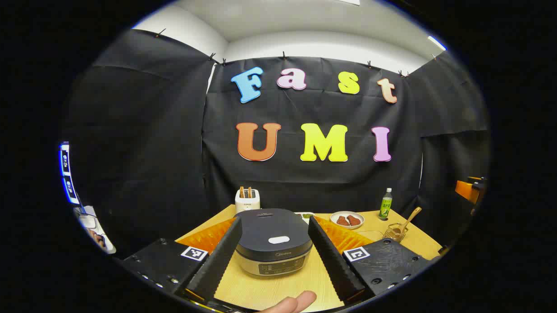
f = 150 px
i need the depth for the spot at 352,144 0.959 m
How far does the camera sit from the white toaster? 0.642 m
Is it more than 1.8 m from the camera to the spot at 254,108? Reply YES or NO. NO
